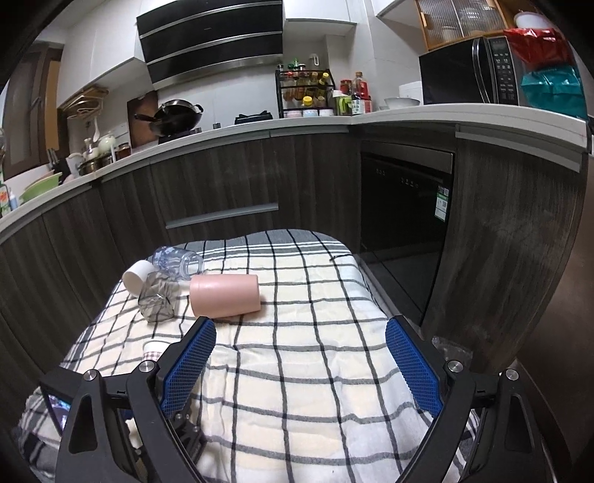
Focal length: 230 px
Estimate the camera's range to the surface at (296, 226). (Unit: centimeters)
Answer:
112.3
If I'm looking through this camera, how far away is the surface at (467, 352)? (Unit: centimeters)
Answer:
41.3
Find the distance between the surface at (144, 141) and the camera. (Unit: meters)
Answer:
1.203
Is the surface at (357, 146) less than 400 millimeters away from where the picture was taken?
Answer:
no
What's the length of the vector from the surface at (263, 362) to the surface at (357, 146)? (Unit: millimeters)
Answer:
987
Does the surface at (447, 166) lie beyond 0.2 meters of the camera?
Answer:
yes
